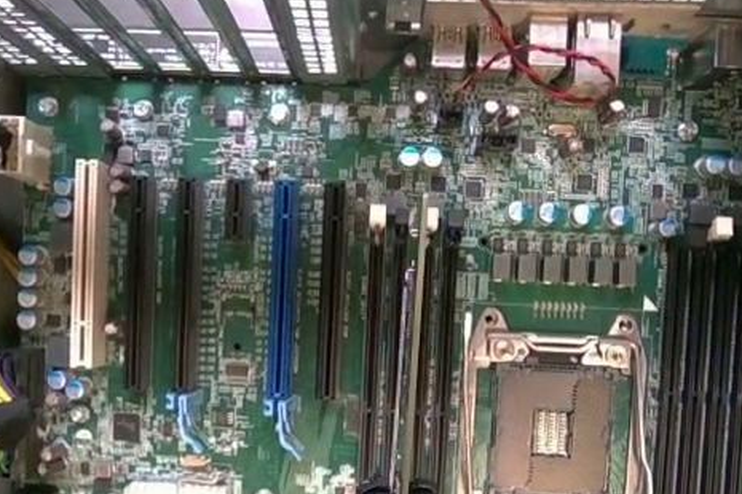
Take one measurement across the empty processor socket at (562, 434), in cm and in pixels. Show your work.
Physical span ~ 4.8 cm
Endpoints: (497, 430), (610, 438)
Span in pixels = sqrt((610 - 497)**2 + (438 - 430)**2) = 113 px
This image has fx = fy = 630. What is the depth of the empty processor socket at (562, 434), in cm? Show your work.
Distance = focal length * physical span / span in pixels = 630 * 4.8 / 113 = 26.8 cm
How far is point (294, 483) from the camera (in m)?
0.27
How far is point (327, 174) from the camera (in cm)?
26.5
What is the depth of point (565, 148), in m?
0.25
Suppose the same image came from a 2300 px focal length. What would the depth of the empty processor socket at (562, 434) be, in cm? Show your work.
Distance = focal length * physical span / span in pixels = 2300 * 4.8 / 113 = 97.7 cm
